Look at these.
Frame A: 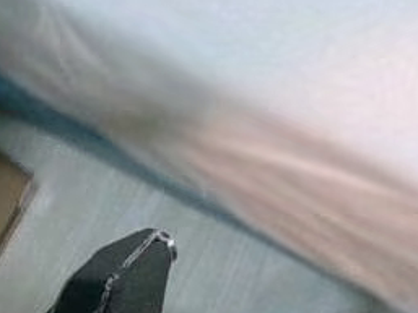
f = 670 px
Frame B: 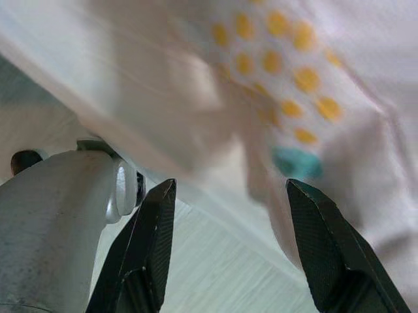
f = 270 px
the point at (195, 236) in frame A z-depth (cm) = 69
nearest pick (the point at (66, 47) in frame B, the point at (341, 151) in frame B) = point at (341, 151) in frame B
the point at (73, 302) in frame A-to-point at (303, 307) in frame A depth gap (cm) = 59
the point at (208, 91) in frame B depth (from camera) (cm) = 17
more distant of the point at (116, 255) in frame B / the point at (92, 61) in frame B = point at (92, 61) in frame B
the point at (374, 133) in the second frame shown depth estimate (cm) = 9
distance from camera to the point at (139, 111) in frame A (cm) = 38
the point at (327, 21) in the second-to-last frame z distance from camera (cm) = 30
